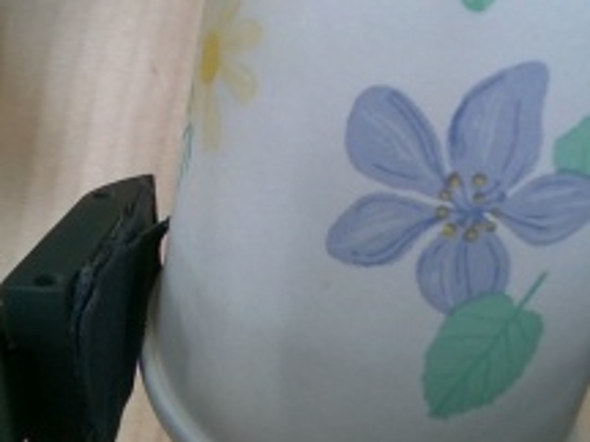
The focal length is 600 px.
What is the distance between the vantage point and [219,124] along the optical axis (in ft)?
0.218

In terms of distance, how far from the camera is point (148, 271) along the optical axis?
0.303 feet

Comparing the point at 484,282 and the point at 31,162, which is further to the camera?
the point at 31,162

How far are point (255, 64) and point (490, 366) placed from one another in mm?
42

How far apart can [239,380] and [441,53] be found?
45 mm

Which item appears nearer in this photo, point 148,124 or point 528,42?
point 528,42

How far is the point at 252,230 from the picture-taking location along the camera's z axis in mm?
66

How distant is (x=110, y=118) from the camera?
16.6 cm

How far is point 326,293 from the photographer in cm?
6.4

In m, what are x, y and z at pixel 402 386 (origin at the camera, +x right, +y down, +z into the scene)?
(0.012, 0.018, 0.066)

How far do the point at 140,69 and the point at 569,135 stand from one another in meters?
0.139

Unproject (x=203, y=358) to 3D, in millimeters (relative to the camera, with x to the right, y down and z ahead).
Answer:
(-12, 18, 76)

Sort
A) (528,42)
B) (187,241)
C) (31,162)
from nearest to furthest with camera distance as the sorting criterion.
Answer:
(528,42), (187,241), (31,162)

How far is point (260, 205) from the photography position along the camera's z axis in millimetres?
64

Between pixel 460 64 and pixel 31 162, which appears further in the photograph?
pixel 31 162

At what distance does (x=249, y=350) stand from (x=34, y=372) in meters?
0.026

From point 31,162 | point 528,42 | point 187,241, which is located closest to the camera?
point 528,42

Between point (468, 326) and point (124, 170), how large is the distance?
123mm

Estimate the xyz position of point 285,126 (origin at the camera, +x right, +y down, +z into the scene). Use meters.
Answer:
(-0.001, -0.010, 0.060)

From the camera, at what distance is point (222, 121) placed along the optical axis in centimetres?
6.6

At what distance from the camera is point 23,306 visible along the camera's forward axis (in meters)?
0.067

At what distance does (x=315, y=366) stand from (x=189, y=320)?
0.063 ft

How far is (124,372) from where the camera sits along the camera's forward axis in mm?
86
